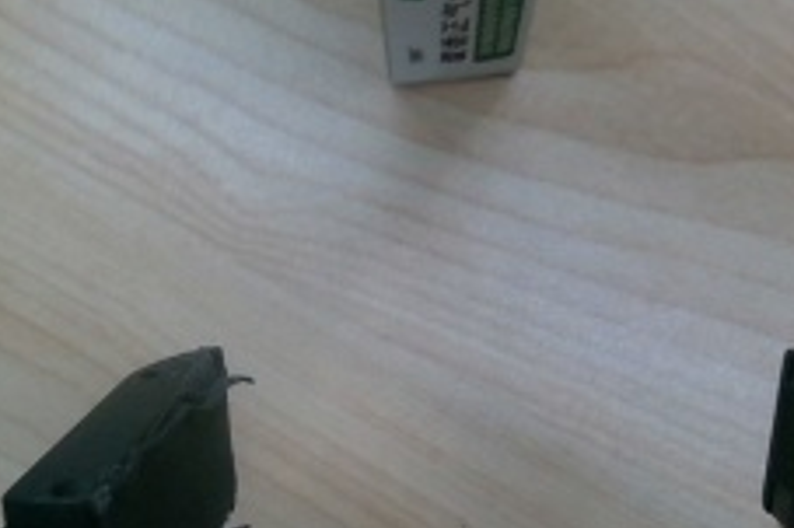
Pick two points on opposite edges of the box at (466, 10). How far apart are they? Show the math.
Real span ≈ 2.7 cm
Opposite edges: (383, 10), (529, 10)
Span in the image = 529 - 383 = 146 px
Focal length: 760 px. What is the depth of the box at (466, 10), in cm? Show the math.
Depth = focal length * real span / span in the image = 760 * 2.7 / 146 = 14.1 cm
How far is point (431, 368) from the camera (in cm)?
15.6
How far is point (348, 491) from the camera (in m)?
0.153
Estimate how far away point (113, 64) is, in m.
0.160
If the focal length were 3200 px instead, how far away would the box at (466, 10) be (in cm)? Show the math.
Depth = focal length * real span / span in the image = 3200 * 2.7 / 146 = 59.2 cm
